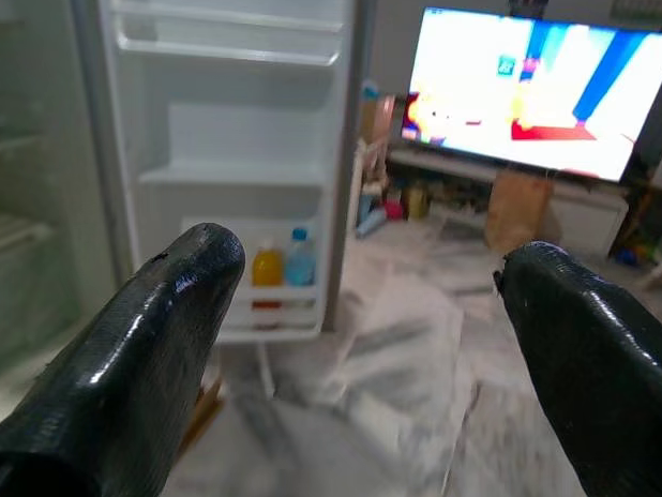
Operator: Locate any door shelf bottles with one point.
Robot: 267,268
